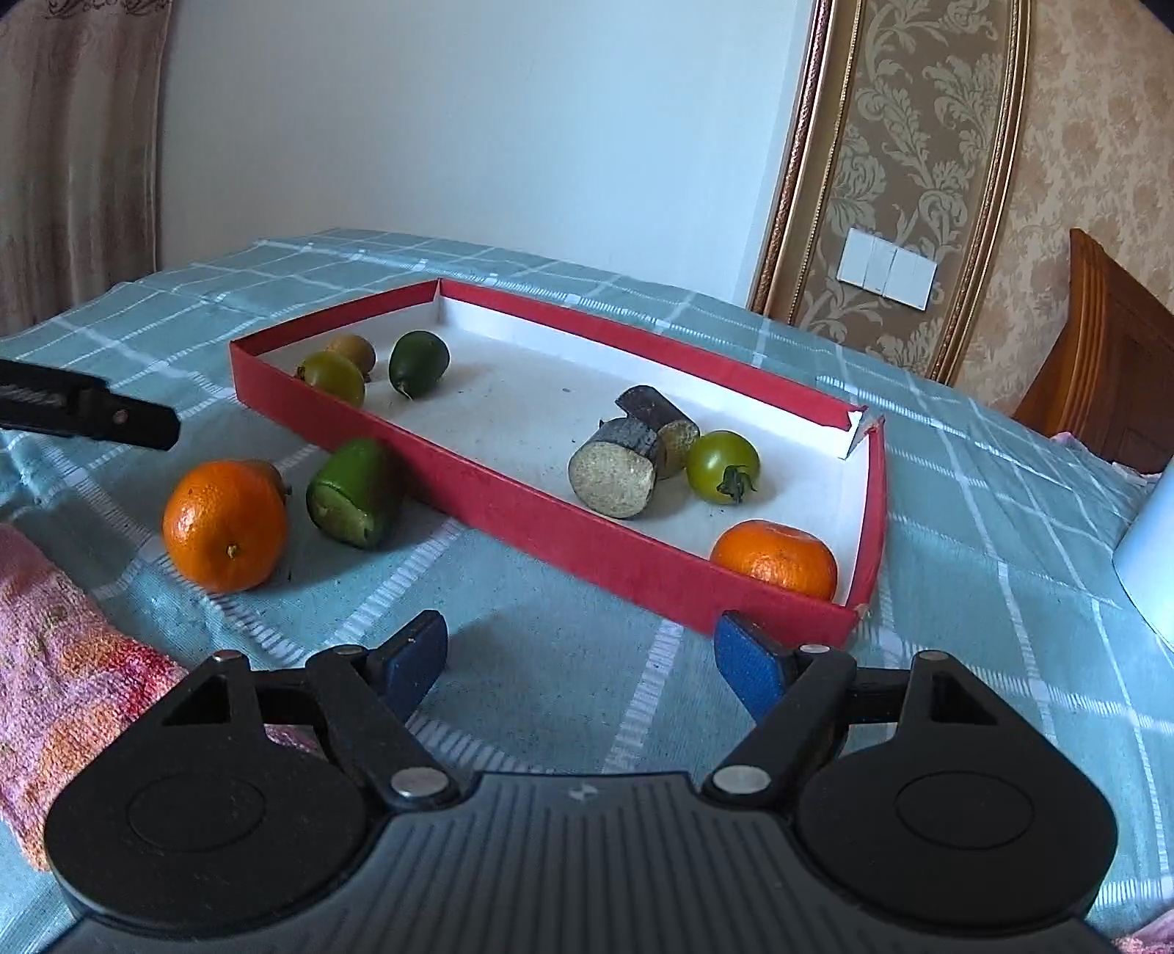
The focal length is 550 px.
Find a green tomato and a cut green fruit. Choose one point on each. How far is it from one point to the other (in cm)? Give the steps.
Green tomato: pixel (723, 466), depth ≈ 23.2 cm
Cut green fruit: pixel (354, 494), depth ≈ 17.3 cm
Difference in the image plane ≈ 13.8 cm
Depth difference = 23.2 - 17.3 = 5.9 cm
Straight-line distance = sqrt(difference in the image plane^2 + depth difference^2) = sqrt(13.8^2 + 5.9^2) = 15.0 cm
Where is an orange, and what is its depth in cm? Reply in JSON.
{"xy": [773, 557], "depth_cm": 17.1}
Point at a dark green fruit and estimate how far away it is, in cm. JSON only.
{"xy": [417, 360], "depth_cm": 27.5}
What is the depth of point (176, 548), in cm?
13.7
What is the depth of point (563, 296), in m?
0.49
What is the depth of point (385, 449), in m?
0.20
